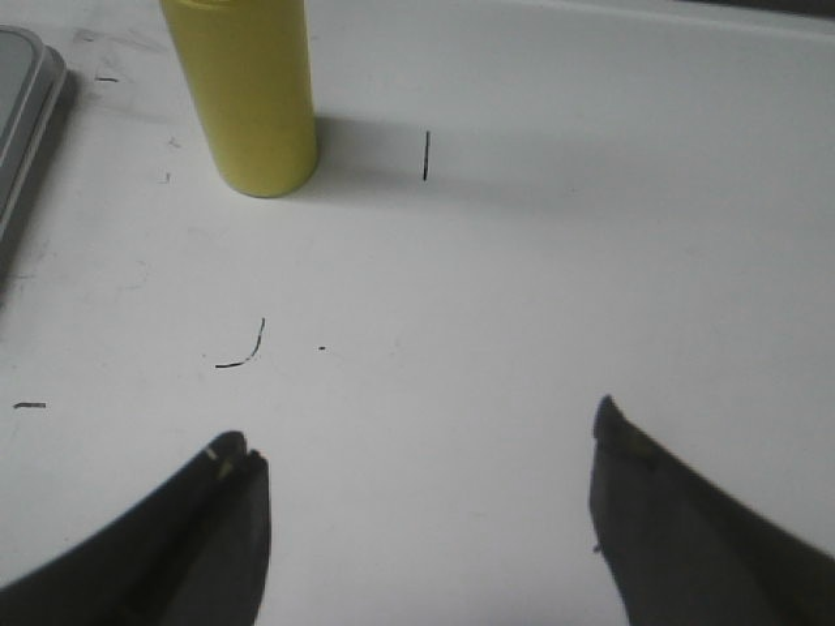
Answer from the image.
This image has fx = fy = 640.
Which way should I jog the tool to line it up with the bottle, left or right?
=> left
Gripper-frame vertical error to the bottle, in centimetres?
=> up by 7.4 centimetres
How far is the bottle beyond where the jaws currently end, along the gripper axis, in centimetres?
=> 20.6 centimetres
